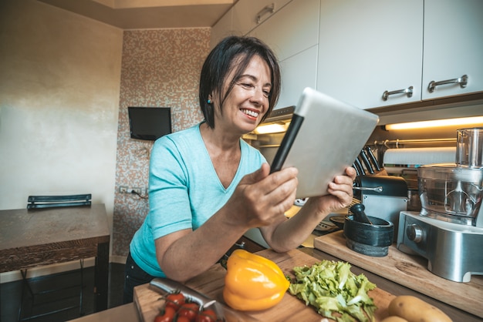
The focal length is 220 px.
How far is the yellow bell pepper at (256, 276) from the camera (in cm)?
52.3
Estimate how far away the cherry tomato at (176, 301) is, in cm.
50.0
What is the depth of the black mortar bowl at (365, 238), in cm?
84.2
